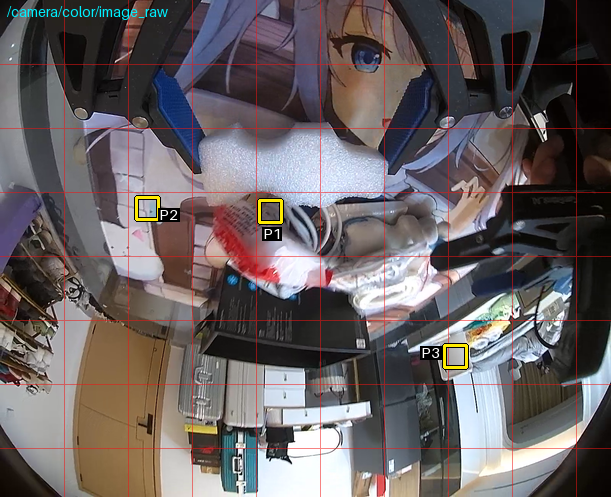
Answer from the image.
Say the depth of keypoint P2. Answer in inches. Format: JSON {"result_in": 6.9}
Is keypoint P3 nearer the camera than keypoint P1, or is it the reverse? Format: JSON {"result": "keypoint P1"}
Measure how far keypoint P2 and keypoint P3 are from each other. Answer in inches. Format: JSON {"result_in": 49.7}
